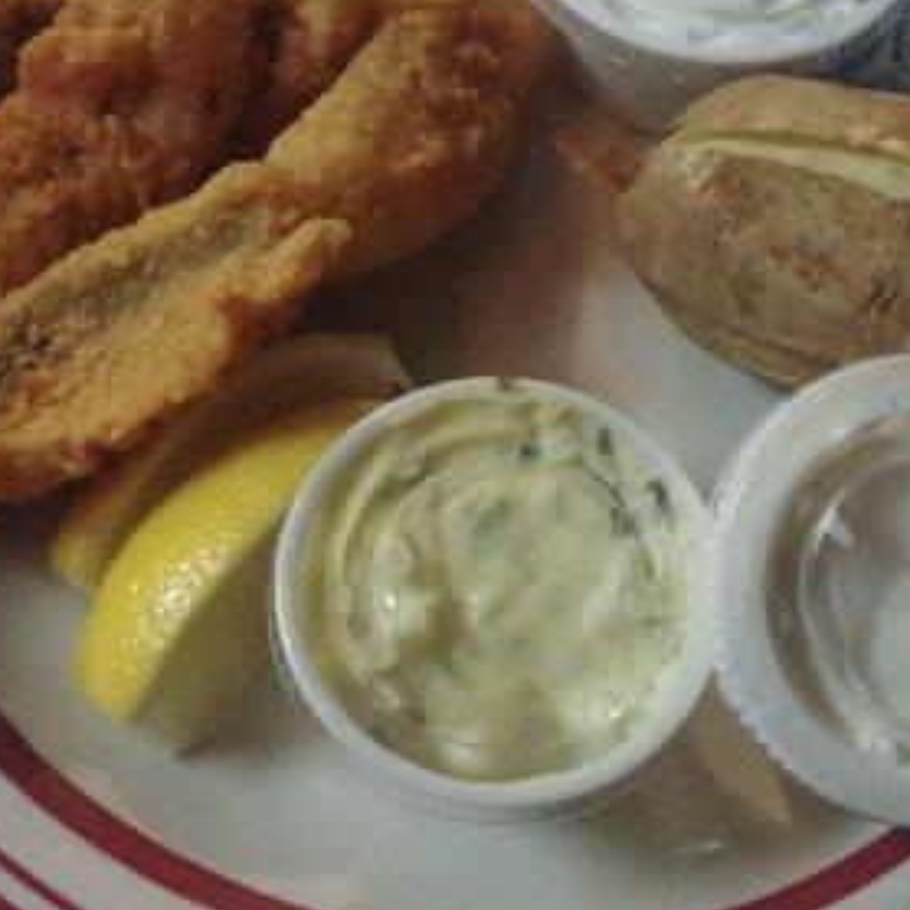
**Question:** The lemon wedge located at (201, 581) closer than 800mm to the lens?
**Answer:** yes

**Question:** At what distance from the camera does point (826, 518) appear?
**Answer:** around 16.0in

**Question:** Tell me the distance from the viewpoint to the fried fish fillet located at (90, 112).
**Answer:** around 17.5in

